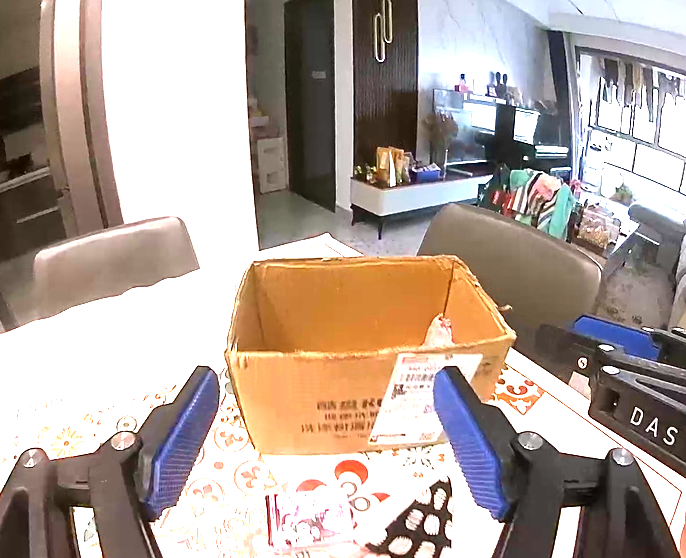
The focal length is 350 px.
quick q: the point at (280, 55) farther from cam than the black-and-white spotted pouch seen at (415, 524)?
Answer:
yep
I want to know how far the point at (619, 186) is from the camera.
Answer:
158.3 inches
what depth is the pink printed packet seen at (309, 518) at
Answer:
9.5 inches
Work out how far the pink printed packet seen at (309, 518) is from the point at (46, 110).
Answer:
68.0 inches
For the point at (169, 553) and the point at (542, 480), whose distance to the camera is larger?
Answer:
the point at (169, 553)
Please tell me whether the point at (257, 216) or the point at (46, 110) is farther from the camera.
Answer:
the point at (257, 216)
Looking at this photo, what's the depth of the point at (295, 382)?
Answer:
10.3 inches
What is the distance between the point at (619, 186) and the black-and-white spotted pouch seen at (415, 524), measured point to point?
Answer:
232.8 inches
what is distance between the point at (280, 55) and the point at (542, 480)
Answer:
151.4 inches
